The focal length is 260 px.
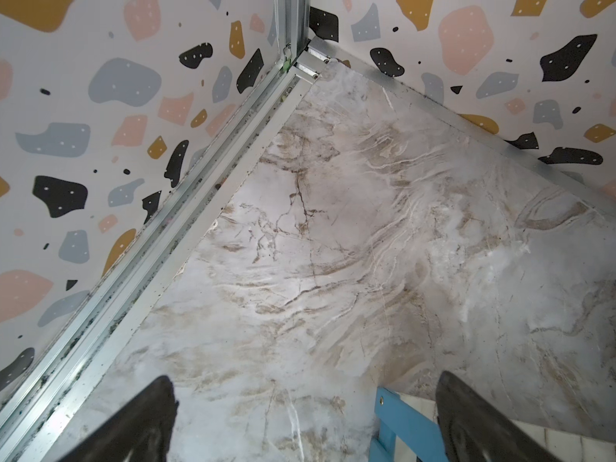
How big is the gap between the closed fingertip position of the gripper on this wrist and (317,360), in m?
0.149

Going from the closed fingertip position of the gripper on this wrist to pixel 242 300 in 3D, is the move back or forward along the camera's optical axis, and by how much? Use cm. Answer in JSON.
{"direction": "forward", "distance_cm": 14.9}

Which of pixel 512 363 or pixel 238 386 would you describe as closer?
pixel 238 386

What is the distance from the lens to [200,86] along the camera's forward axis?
0.908 feet

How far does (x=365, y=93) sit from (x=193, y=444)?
1.246 feet

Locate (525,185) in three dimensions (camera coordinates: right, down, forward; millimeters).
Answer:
(251, -49, 302)

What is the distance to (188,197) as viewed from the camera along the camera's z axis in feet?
1.002

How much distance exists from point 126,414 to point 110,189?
23.4 centimetres

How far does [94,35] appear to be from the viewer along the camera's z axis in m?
0.175

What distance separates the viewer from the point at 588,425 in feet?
0.762

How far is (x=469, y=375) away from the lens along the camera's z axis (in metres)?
0.236

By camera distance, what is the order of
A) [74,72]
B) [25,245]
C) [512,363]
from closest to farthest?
[74,72] → [25,245] → [512,363]

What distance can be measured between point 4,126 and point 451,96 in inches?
16.45

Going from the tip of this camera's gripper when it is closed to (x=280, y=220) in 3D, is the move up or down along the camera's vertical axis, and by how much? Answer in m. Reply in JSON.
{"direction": "up", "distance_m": 0.063}

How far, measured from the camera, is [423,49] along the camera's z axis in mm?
309

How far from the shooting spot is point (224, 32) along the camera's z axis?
27.1 cm

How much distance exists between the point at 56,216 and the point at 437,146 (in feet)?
1.248

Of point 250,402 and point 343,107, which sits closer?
point 250,402

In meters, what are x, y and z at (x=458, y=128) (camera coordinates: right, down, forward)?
(0.191, -0.122, 0.335)

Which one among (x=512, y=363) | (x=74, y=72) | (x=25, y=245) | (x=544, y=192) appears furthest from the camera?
(x=544, y=192)

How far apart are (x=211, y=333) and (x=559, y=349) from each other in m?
0.333

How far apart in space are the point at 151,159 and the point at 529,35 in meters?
0.386

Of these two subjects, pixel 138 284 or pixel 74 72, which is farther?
pixel 138 284

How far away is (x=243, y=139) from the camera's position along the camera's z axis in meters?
0.311

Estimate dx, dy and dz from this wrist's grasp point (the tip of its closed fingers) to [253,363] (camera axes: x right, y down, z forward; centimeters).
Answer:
(-4.8, 5.8, 13.3)

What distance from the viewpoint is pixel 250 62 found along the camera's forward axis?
1.082ft

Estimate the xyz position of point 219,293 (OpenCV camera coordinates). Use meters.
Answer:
(-0.084, 0.056, 0.242)
